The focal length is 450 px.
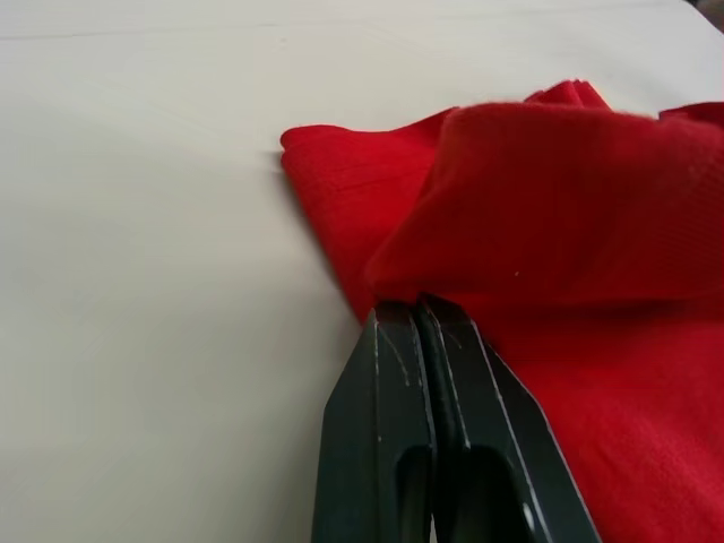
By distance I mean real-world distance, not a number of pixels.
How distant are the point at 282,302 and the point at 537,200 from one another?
0.060m

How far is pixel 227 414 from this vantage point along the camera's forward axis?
87mm

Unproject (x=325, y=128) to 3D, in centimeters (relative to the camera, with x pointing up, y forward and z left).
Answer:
(4.3, 13.4, 1.1)

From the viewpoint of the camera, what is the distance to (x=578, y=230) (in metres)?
0.074

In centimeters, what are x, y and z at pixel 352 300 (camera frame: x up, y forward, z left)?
(-0.7, 10.7, 0.2)

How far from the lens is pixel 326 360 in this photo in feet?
0.319

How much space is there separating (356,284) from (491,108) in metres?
0.054

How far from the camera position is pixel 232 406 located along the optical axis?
88 millimetres

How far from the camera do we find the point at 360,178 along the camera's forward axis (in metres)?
0.124

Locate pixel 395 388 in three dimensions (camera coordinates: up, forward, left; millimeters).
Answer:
(-17, 63, -5)

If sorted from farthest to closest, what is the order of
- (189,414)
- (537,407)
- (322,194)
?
1. (322,194)
2. (189,414)
3. (537,407)

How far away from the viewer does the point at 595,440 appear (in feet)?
0.268

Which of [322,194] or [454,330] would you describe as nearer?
[454,330]

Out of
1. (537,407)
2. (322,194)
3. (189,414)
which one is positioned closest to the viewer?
(537,407)

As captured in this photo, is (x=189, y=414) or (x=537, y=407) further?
(x=189, y=414)

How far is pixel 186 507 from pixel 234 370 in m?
0.026

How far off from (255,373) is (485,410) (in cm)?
5.1

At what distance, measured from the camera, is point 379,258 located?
0.090 metres

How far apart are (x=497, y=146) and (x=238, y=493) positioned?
7.4cm

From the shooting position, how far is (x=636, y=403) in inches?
3.52

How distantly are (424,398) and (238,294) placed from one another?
0.056m

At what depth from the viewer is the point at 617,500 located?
0.247 feet
